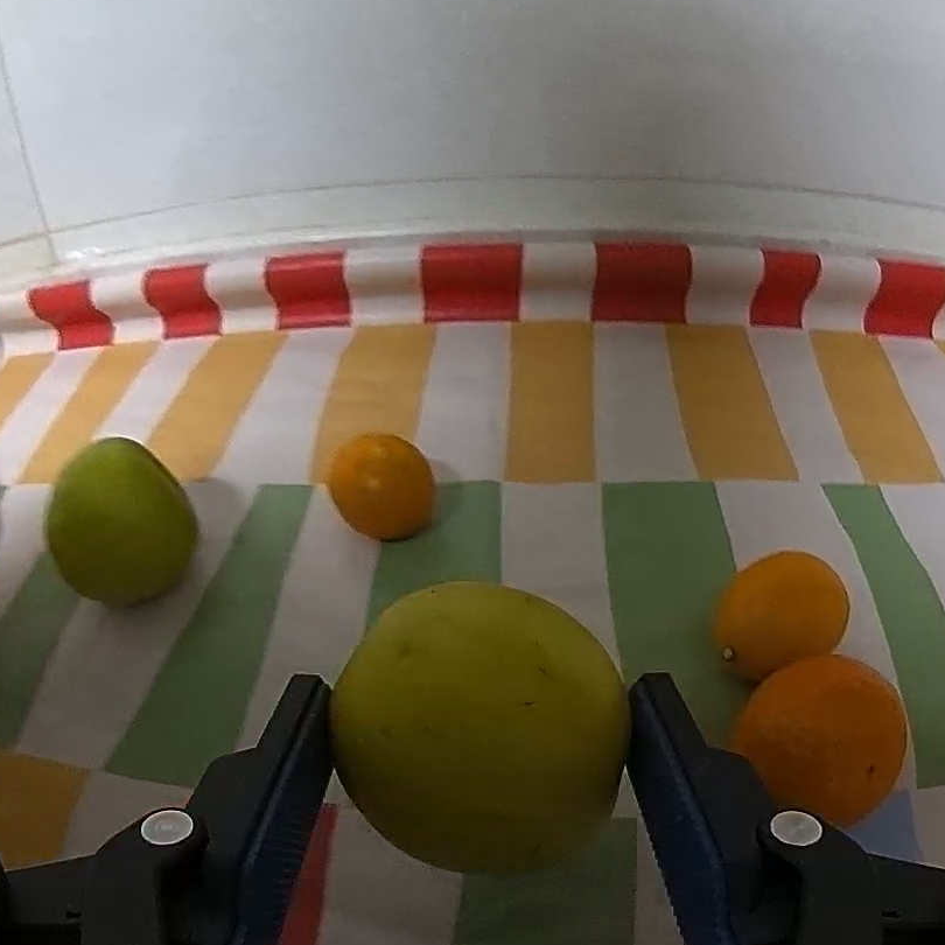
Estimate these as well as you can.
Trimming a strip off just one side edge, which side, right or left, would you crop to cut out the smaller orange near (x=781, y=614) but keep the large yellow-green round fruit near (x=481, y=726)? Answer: right
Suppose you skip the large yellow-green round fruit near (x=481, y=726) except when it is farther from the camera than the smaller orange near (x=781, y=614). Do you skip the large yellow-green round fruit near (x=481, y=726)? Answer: yes
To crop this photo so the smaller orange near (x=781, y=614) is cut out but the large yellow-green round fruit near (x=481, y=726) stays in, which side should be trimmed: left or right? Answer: right
